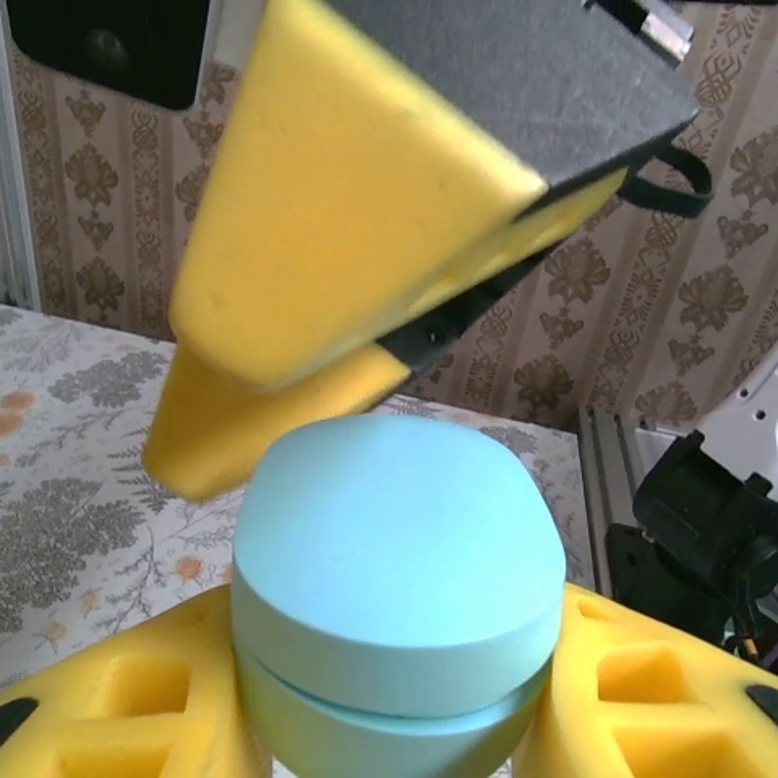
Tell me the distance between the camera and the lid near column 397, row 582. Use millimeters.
66
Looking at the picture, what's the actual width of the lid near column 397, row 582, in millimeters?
36
